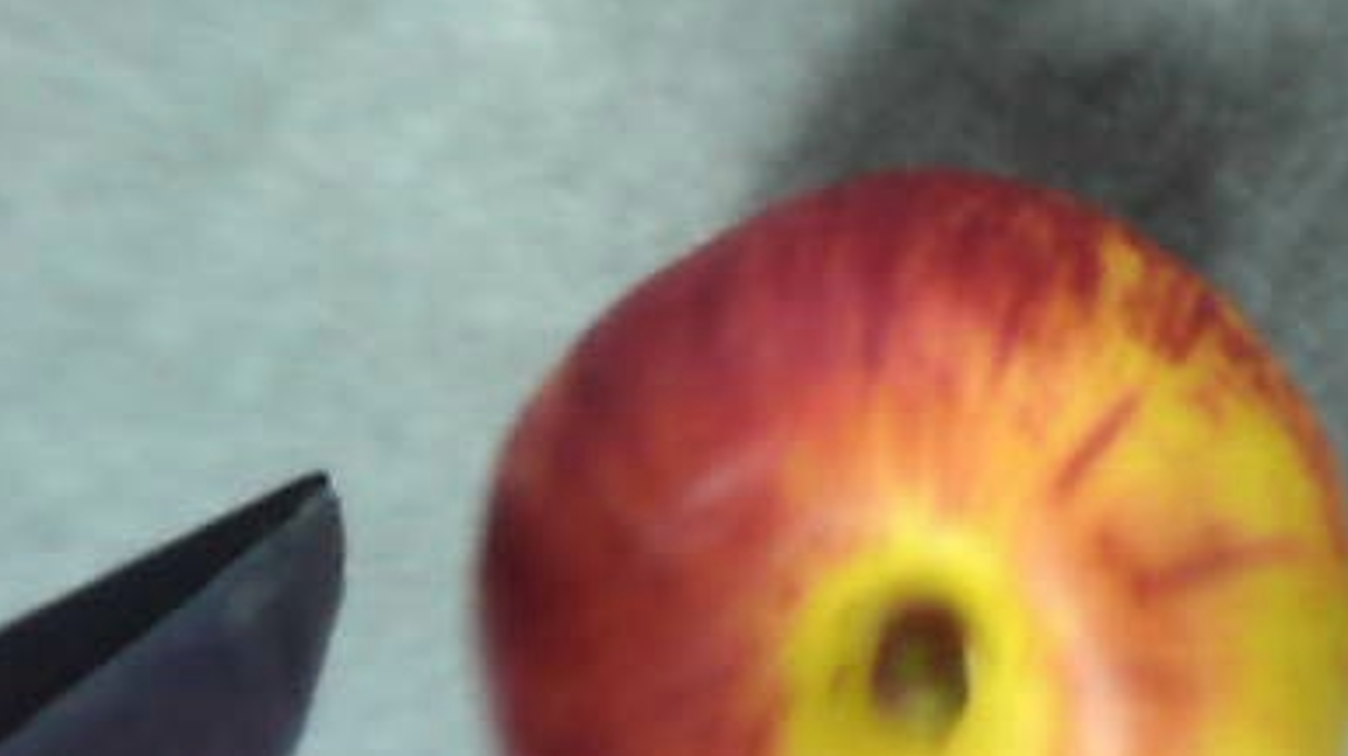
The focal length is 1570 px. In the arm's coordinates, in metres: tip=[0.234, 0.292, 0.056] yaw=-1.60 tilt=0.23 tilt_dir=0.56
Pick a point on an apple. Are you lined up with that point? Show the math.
Apple: pixel (922, 586)
Where the gripper would land: (906, 516)
Gap right in the picture ≈ 0.003 m
Gap up in the picture ≈ 0.000 m
Picture right, in the arm's axes = (cos(yaw), sin(yaw)) = (cos(-1.60), sin(-1.60)) = (-0.029, -1.000)
Picture up, in the arm's axes = (-sin(yaw), cos(yaw)) = (1.000, -0.029)
Move = gap right × picture right + gap up × picture up = 0.003 × (-0.029, -1.000) + 0.000 × (1.000, -0.029) = (0.000, -0.003) m
Target = tip + move = (0.234, 0.292) + (0.000, -0.003) = (0.234, 0.289) m
Distance to move = √(0.000² + (-0.003)²) = 0.003 m
Lined up (within 0.02 m)? 0.003 < 0.02, so yes
